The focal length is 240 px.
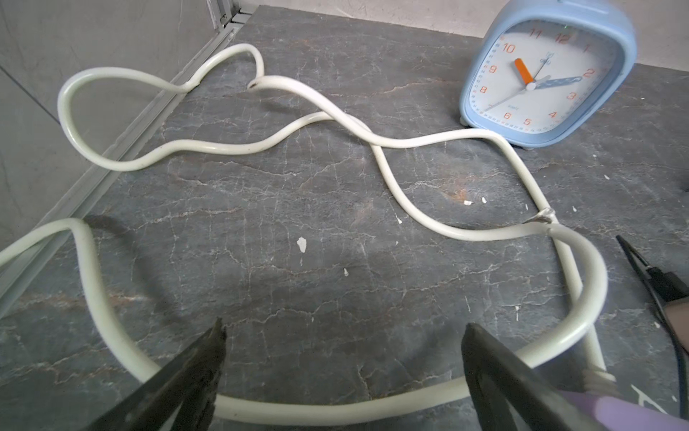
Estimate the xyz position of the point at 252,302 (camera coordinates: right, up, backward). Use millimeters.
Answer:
(-53, -53, -140)

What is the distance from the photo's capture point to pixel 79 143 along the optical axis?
0.566 feet

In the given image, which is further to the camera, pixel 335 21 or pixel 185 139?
pixel 335 21

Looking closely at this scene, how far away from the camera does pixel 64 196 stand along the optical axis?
0.558 feet

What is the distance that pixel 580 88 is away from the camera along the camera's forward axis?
17.2 centimetres

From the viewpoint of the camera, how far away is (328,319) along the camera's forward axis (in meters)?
0.14

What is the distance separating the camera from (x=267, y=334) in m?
0.13

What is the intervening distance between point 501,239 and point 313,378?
0.14 metres

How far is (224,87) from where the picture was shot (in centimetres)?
24.0

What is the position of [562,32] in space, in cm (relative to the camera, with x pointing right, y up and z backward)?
(14.3, 10.6, -15.6)

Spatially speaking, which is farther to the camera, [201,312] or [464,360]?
[201,312]

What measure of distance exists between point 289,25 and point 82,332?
0.34 meters

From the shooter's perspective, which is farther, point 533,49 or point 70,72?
point 70,72

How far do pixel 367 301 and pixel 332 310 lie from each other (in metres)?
0.02

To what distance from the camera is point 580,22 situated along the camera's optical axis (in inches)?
5.78

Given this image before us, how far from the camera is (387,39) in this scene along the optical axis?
1.005 ft

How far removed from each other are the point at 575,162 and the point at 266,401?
29.2 centimetres

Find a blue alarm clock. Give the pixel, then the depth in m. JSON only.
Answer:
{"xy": [548, 75], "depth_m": 0.174}
